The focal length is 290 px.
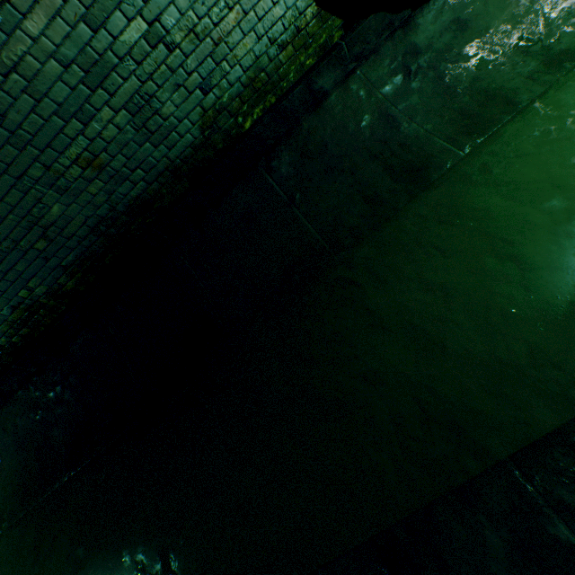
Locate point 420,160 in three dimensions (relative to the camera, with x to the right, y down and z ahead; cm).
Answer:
(111, -106, 240)

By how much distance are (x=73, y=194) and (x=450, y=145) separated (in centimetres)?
325

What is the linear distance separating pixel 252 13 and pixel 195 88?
2.32 feet

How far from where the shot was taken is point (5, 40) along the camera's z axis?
5.90 ft

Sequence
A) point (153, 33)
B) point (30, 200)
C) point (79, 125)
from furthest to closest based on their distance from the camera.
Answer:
point (30, 200) > point (79, 125) > point (153, 33)

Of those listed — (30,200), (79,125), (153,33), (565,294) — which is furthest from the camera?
(30,200)

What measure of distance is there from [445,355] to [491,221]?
1035 mm

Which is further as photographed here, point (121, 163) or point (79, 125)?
point (121, 163)

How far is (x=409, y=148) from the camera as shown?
2484 mm

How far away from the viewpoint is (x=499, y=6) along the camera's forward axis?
2.43m

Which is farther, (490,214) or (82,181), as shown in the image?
(82,181)

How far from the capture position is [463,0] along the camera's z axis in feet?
8.21

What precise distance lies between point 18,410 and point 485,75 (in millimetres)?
6167

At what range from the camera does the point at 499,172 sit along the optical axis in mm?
2182

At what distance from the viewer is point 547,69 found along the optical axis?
2.16 meters

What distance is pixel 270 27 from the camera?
7.70 feet

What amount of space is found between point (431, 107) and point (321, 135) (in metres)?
0.97

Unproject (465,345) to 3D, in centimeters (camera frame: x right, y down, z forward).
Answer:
(116, 38, 187)

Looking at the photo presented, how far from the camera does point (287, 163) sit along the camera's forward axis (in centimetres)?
286

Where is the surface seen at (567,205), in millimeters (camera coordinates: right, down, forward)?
(1836, -539, 1886)

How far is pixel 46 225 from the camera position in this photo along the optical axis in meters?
2.63

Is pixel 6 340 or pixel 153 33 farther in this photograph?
pixel 6 340

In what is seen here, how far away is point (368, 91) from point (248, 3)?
1.21m
